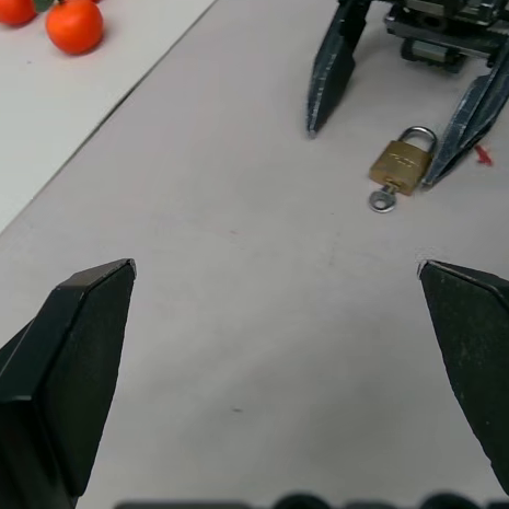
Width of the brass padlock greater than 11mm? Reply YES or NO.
YES

